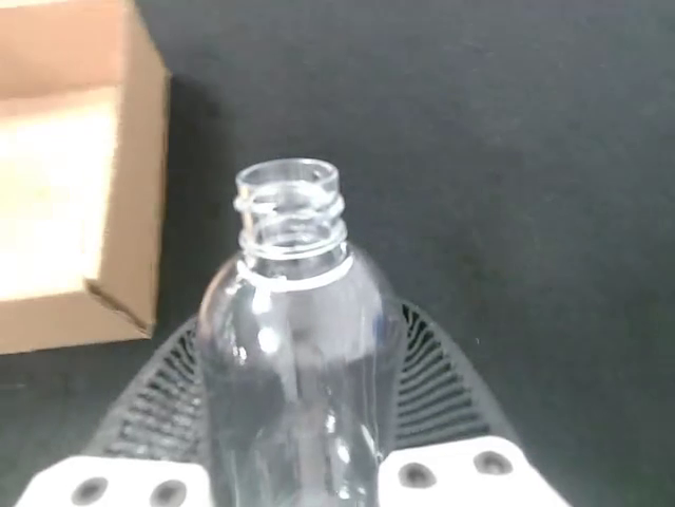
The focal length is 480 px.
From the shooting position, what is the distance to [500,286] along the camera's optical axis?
194mm

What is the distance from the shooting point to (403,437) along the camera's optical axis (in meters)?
0.089

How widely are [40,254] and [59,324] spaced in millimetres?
57

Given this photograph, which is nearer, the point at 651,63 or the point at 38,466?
the point at 38,466

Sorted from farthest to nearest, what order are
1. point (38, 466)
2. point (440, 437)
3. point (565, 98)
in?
point (565, 98) → point (38, 466) → point (440, 437)

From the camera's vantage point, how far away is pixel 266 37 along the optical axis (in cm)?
26.9

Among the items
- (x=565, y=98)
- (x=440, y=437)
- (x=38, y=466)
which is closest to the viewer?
(x=440, y=437)

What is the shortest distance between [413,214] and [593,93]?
109 millimetres

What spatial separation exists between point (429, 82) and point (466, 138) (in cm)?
4.0

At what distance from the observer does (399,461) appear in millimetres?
79

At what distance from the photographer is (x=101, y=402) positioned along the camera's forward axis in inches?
7.25

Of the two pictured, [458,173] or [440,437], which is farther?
[458,173]

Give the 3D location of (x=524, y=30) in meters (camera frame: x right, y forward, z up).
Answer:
(0.103, 0.254, 0.115)

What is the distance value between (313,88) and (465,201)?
100 millimetres

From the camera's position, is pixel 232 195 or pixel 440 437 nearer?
pixel 440 437

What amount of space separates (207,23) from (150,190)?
0.127m

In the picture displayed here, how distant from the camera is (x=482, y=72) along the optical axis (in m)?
0.247

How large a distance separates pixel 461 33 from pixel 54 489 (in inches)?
10.52

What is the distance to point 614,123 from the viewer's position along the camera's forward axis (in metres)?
0.223

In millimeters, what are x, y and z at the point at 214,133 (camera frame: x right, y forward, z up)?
(-58, 240, 58)

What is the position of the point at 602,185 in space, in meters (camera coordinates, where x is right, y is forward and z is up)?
(0.120, 0.211, 0.028)

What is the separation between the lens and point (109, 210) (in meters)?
0.171

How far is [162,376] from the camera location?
0.100 meters
